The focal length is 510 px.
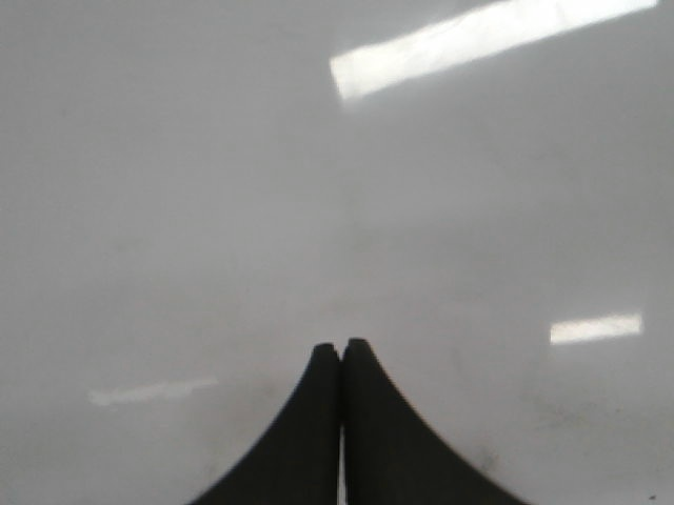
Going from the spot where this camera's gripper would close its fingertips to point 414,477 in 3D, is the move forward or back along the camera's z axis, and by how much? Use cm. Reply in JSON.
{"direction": "back", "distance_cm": 5.1}

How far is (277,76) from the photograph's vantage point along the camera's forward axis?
0.228 metres

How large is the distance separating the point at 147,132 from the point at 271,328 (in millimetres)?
114

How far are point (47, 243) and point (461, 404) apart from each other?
211mm

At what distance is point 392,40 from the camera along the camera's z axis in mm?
214

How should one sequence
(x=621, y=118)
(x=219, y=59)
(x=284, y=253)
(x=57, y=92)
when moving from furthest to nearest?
(x=57, y=92)
(x=219, y=59)
(x=284, y=253)
(x=621, y=118)

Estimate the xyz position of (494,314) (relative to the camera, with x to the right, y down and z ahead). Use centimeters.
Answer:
(5.5, 2.6, 18.7)

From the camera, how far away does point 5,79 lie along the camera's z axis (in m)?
0.286

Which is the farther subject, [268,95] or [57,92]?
[57,92]

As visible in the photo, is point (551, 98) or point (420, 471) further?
point (551, 98)

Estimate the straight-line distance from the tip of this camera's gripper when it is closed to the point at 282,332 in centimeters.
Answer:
9.8

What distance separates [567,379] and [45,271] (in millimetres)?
239

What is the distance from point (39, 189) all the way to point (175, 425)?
140 mm

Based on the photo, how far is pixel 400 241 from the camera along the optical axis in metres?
0.200

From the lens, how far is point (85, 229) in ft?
0.827

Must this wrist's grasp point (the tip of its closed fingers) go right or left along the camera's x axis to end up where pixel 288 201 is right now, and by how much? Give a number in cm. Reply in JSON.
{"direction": "left", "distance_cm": 2.3}

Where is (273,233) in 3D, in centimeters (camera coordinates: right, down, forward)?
(-2.9, -0.4, 21.9)

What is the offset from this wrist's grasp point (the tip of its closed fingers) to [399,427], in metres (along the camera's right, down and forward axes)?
(0.008, -0.003, -0.038)

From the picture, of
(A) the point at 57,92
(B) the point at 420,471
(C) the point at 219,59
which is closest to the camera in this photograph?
(B) the point at 420,471

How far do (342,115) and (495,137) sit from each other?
63 millimetres

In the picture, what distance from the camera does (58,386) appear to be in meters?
0.247

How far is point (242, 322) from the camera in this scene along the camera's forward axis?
0.218 m

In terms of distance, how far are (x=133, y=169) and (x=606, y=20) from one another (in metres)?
0.209

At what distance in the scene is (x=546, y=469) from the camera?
18.0 cm

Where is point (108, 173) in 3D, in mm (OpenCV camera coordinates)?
(-113, -33, 252)

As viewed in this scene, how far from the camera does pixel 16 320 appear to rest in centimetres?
26.0

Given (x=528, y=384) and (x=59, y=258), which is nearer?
(x=528, y=384)
